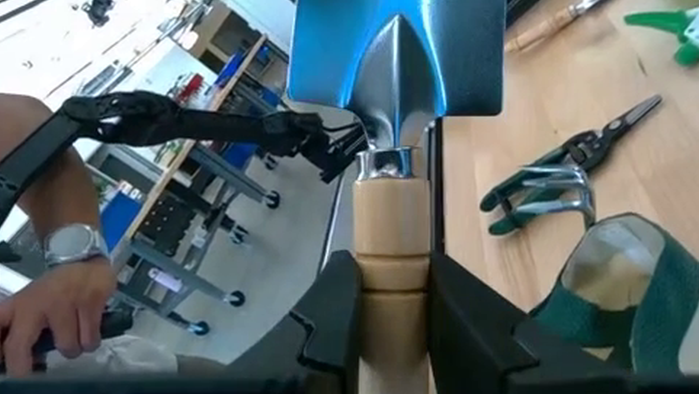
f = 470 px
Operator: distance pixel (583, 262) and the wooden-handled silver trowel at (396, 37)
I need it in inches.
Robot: Around 5 inches.
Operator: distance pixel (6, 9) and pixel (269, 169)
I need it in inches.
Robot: Around 104 inches.
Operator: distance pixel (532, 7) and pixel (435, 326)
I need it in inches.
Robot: Around 27 inches.
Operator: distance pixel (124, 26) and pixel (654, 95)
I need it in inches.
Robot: Around 222 inches.
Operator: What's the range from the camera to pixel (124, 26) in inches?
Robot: Around 198 inches.
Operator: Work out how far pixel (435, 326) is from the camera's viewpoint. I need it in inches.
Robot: Around 4 inches.
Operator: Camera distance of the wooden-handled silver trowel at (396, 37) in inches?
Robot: Around 4 inches.
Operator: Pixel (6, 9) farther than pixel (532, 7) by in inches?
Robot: Around 87 inches.
